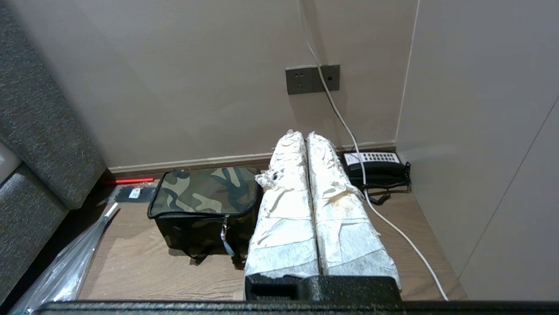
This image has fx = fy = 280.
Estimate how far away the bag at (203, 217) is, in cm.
85.8
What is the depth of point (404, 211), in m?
0.918
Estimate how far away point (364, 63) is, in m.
0.897
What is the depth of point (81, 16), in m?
0.788
